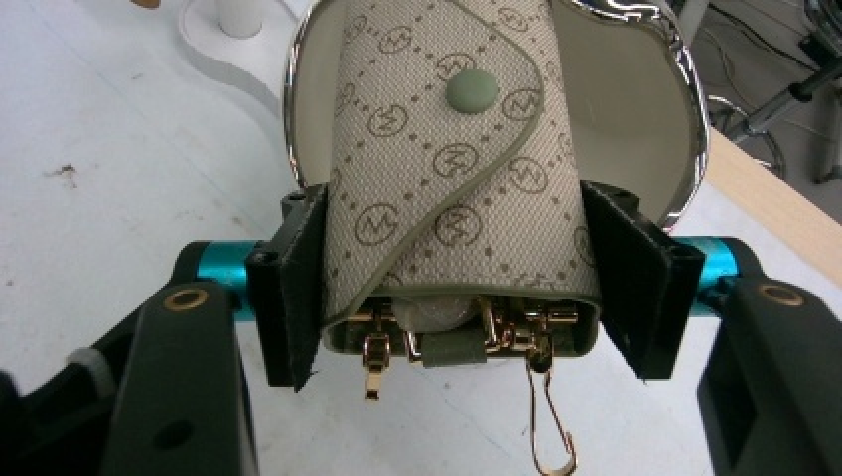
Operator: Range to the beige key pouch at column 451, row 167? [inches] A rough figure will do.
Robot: The depth is 3 inches.
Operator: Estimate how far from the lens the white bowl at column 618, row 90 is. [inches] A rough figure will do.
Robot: Looks like 6 inches.
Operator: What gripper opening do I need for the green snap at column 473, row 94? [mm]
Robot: Maybe 11 millimetres.
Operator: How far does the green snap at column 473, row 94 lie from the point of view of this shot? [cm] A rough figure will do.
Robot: Depth: 9 centimetres.
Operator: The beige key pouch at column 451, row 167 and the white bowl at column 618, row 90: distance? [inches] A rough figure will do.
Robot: Around 3 inches.
